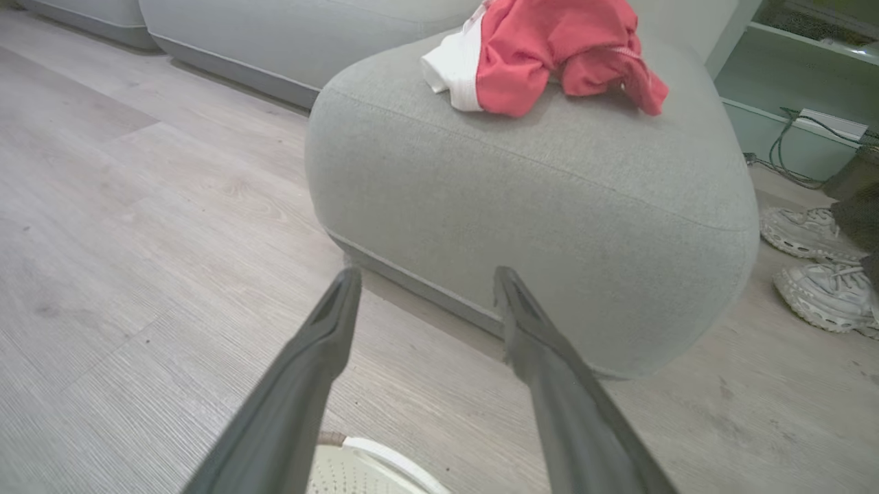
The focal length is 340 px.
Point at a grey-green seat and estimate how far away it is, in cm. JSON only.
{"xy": [549, 191], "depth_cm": 35.6}
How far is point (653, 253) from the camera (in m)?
0.34
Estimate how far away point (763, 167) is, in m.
1.28
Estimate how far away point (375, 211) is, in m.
0.48
